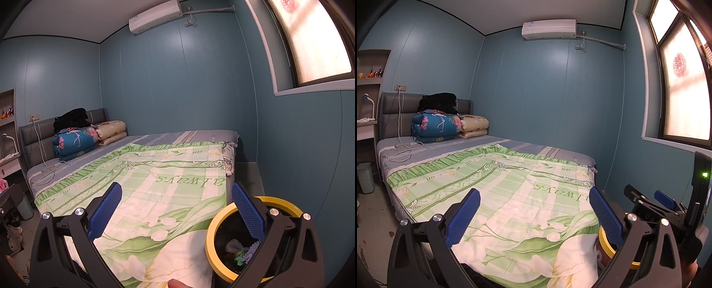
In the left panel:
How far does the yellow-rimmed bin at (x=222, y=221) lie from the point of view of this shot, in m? 0.298 metres.
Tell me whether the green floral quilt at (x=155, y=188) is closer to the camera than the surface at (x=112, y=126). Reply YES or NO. YES.
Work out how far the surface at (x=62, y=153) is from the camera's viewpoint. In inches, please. 47.3 inches.
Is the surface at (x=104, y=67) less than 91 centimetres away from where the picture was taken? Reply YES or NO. NO.
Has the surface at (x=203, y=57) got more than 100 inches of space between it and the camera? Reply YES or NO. NO.
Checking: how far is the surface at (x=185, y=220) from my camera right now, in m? 0.390 metres.
